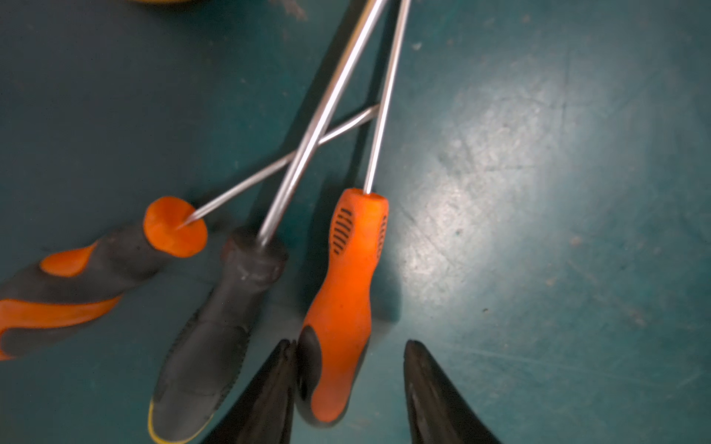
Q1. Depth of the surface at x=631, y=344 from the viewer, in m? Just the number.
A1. 0.115

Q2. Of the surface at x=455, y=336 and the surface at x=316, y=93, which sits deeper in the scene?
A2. surface at x=455, y=336

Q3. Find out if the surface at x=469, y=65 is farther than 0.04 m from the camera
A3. yep

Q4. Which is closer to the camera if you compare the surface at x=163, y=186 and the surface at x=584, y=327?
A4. surface at x=163, y=186

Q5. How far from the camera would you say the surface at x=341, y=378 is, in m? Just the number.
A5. 0.081

